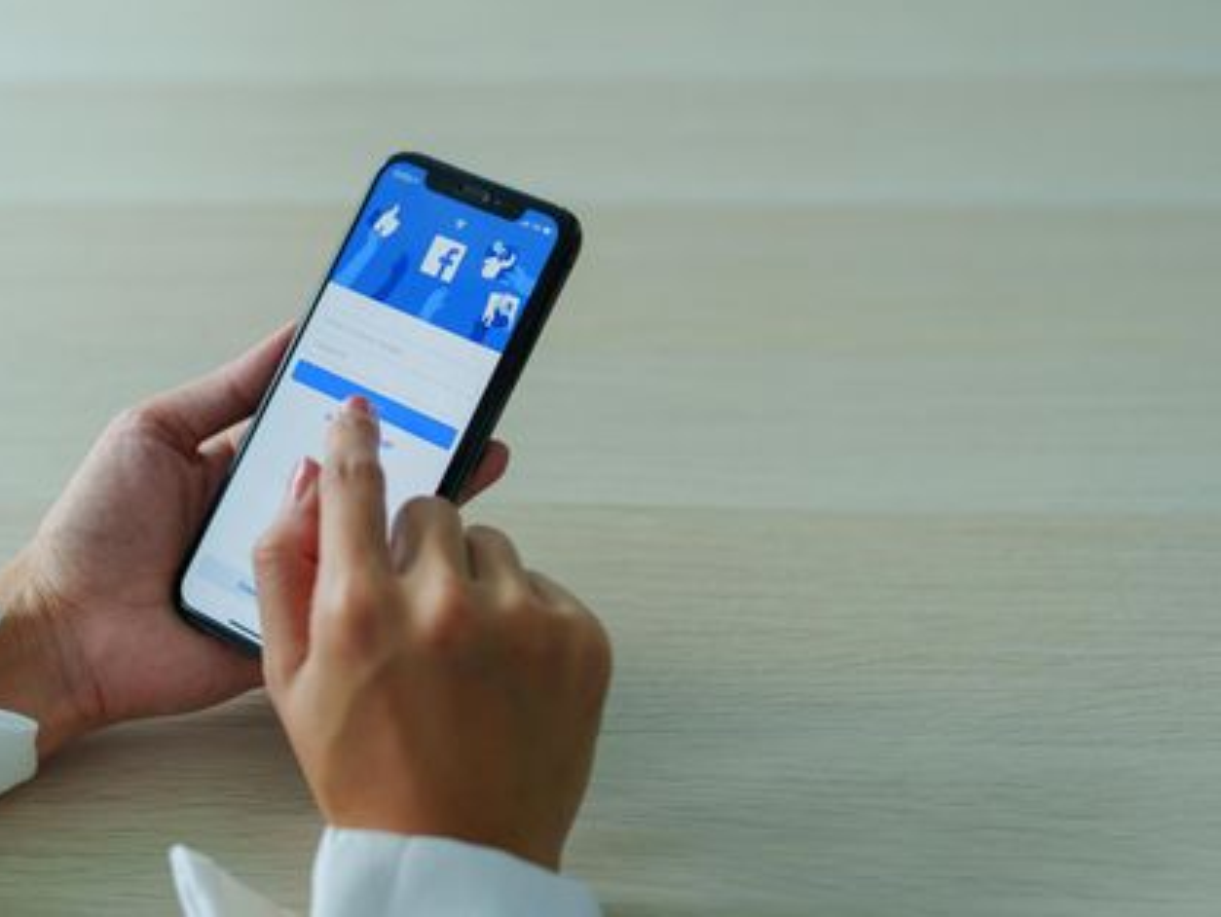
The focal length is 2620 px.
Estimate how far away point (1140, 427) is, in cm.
71.5
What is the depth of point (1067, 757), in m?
0.64
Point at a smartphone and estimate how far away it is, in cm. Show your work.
Position in the image: (392, 348)
Opposite edges: (194, 623), (521, 197)
Size in pixels = √((521 - 194)² + (623 - 197)²) = 537 px
Real size ≈ 14.0 cm
Distance = focal length × real size / size in pixels = 2620 × 14.0 / 537 = 68.3 cm
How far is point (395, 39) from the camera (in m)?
0.88
